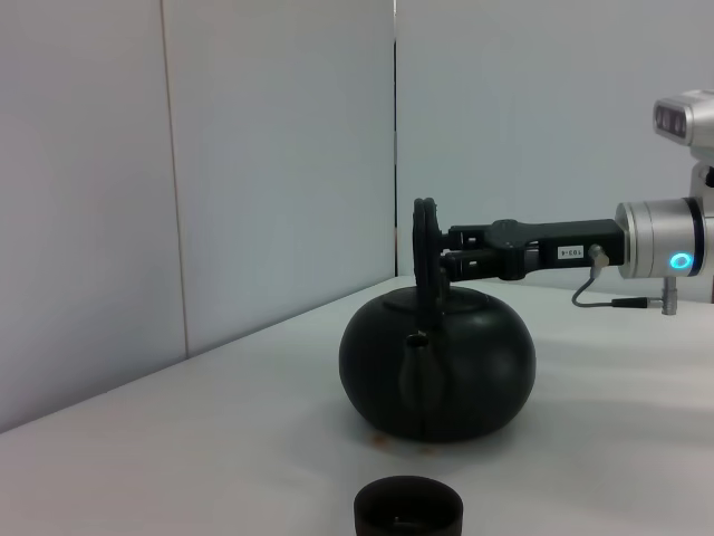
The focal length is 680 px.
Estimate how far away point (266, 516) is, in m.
0.37
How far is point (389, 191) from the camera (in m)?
0.93
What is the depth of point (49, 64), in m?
0.50
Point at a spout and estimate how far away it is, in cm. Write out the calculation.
Location: (420, 374)
Endpoints: (399, 374), (443, 374)
Apparent size = 443 - 399 = 44 px
Actual size ~ 2.7 cm
Depth = focal length * actual size / apparent size = 680 * 2.7 / 44 = 41.7 cm
